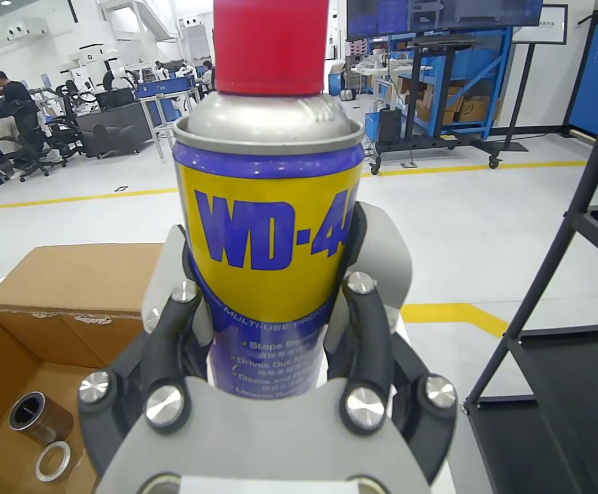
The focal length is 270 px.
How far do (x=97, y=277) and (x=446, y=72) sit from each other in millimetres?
2812

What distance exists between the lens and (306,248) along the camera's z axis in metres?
0.076

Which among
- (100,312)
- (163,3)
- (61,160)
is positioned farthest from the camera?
(163,3)

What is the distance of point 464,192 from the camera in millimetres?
1957

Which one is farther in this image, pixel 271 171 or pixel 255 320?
pixel 255 320

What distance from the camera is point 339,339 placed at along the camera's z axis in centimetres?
8.7

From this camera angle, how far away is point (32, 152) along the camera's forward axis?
323.9cm

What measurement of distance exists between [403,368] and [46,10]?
7367mm

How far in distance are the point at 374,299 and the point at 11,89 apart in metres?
5.347

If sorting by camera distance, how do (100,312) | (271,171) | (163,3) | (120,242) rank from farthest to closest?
1. (163,3)
2. (120,242)
3. (100,312)
4. (271,171)

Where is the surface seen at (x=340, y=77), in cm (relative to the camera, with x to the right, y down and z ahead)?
(73.2, -301.0, 448.0)

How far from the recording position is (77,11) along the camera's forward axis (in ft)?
12.303

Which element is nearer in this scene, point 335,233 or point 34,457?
point 335,233

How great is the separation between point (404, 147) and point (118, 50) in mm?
4104

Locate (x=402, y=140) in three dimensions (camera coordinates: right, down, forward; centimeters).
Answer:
(96.2, -100.5, 247.2)

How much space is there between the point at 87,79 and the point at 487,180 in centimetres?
534.2

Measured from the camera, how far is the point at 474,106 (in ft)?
8.256

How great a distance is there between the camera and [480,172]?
7.101 ft

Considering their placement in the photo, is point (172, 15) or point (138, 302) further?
point (172, 15)

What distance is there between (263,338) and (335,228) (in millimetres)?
46

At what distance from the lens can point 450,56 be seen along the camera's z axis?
6.640 feet

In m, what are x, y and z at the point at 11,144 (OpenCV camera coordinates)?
(-4.051, -1.421, 3.045)

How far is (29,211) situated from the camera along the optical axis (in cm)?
245.4
